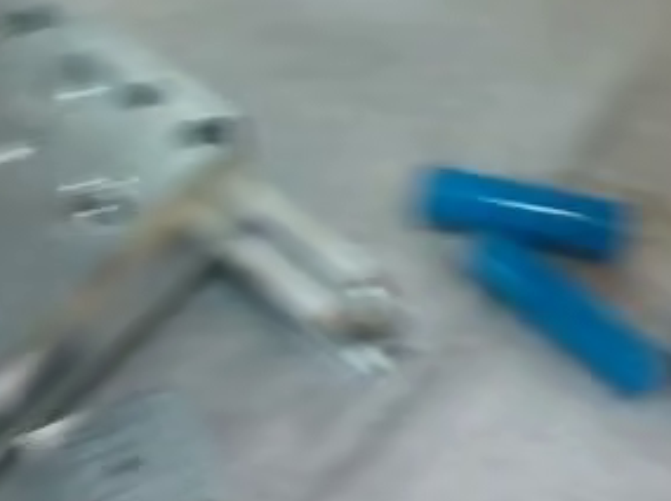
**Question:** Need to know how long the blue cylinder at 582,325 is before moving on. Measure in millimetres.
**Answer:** I'd guess 68 millimeters.

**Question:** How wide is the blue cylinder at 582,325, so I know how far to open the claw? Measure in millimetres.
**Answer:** Something like 18 millimeters.

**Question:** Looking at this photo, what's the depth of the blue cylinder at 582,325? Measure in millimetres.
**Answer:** Its depth is about 422 millimeters.

